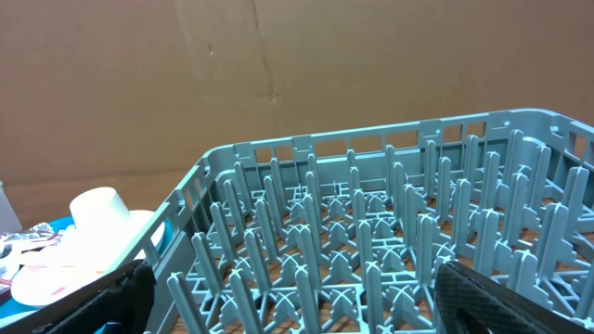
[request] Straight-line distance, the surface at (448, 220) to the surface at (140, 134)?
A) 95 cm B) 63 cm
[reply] B) 63 cm
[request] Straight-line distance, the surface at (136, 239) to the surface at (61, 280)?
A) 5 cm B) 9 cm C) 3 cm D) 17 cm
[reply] D) 17 cm
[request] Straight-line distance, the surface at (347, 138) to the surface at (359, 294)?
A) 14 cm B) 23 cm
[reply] B) 23 cm
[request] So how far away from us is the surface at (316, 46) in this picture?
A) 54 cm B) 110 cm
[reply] A) 54 cm
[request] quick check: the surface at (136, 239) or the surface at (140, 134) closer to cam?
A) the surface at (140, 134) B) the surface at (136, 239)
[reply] B) the surface at (136, 239)
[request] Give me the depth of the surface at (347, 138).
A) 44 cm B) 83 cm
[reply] A) 44 cm
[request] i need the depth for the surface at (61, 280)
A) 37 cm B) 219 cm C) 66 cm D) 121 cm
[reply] A) 37 cm
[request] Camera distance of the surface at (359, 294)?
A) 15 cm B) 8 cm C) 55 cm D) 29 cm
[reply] D) 29 cm
